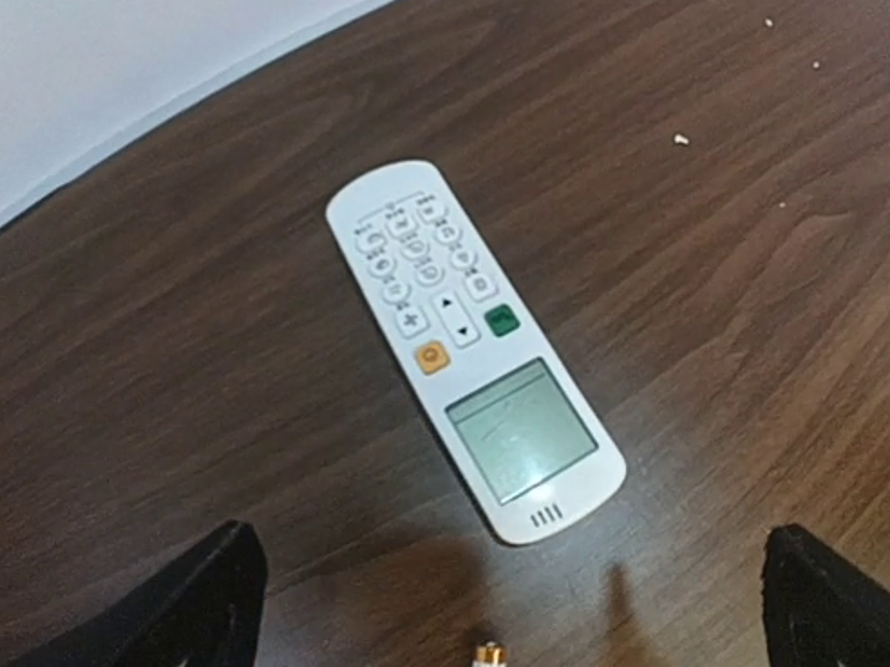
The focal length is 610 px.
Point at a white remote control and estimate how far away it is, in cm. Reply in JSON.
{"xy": [539, 463], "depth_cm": 17.9}
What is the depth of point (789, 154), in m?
0.260
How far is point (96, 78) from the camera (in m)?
0.245
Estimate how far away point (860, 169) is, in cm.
25.8
